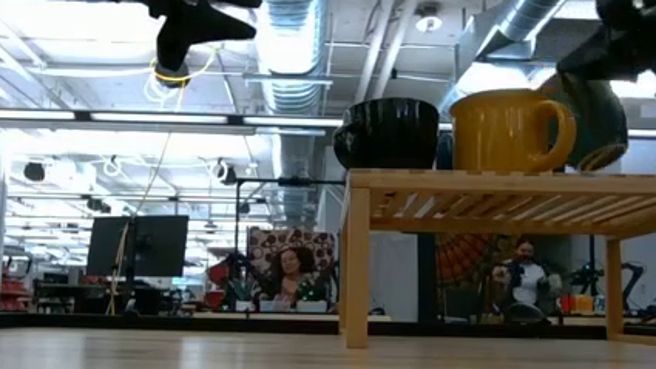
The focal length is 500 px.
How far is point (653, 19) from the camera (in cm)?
49.6
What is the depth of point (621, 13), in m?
0.470
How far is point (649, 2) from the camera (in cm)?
50.8
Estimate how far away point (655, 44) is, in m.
0.497
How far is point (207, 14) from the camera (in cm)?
53.4
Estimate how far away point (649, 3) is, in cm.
50.8
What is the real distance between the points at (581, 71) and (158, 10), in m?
0.471
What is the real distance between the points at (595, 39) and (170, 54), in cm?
46.4
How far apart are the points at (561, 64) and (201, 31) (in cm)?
40.9
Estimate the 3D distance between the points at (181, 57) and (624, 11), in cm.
45.7
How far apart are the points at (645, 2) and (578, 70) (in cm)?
9.0
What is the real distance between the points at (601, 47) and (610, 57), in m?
0.024
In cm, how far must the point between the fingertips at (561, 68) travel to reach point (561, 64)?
1.1
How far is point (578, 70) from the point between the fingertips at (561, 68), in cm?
1.9
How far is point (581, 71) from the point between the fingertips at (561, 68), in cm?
2.3
